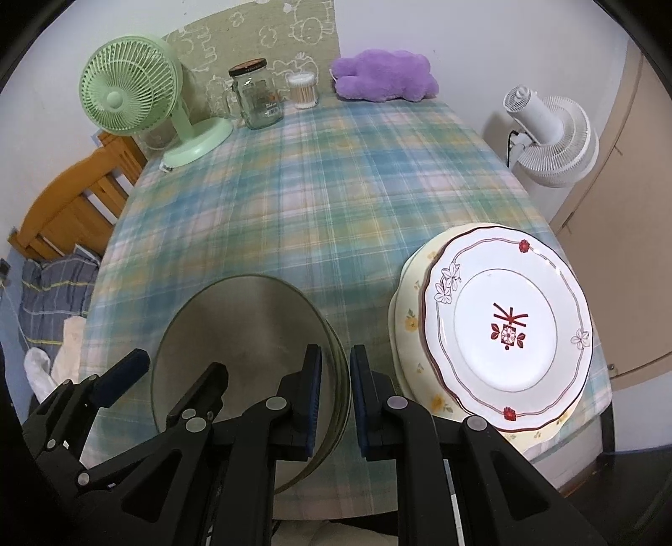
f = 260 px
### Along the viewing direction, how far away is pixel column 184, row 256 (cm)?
~29.6 centimeters.

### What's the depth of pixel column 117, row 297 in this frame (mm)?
~282 millimeters.

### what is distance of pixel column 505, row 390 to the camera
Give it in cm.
~16.3 centimeters.

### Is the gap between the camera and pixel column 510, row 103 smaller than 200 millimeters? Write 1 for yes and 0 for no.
0

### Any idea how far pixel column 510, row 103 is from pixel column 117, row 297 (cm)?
~87.8 centimeters.

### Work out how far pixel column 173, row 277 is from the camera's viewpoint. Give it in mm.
~283 millimeters.

